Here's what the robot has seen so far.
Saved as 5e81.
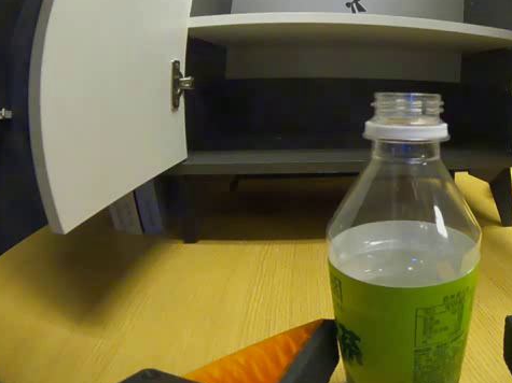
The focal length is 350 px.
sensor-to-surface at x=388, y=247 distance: 11.6 cm
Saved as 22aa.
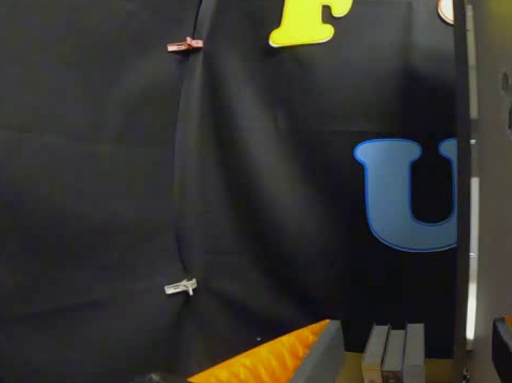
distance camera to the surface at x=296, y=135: 87.7 cm
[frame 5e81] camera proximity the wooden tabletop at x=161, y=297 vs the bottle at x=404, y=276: The bottle
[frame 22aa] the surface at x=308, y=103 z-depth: 85.6 cm
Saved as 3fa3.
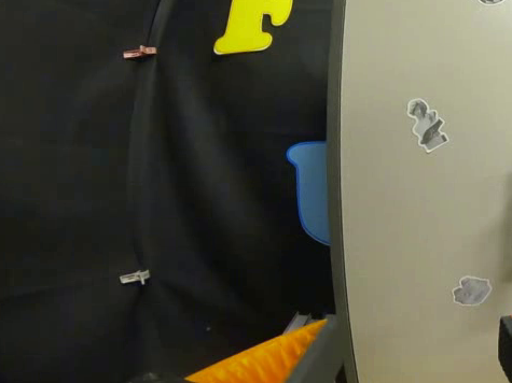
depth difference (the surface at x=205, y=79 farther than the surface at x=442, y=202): 65.5 cm
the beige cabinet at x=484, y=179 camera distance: 30.2 cm
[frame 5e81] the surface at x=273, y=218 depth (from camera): 60.5 cm
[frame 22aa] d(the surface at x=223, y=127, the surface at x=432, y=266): 69.5 cm
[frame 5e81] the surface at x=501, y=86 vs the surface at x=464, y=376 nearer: The surface at x=464, y=376
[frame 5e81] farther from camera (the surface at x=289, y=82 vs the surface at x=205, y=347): The surface at x=289, y=82
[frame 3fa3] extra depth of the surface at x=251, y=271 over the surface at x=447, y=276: 67.3 cm
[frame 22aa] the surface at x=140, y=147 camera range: 86.0 cm
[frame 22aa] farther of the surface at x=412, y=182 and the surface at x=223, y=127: The surface at x=223, y=127
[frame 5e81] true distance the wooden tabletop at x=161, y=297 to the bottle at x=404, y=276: 35.5 cm
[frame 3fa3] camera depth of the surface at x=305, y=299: 97.5 cm
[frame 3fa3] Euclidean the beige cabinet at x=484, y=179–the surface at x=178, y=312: 103.7 cm
